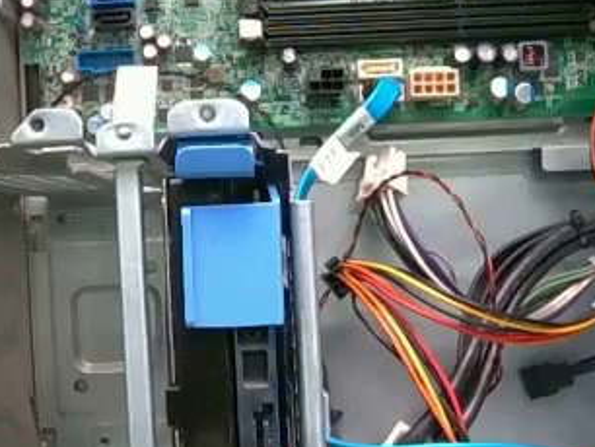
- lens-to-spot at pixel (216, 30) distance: 0.300 m
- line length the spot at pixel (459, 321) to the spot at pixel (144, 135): 0.131 m
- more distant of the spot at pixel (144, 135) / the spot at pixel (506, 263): The spot at pixel (506, 263)
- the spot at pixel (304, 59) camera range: 0.302 m
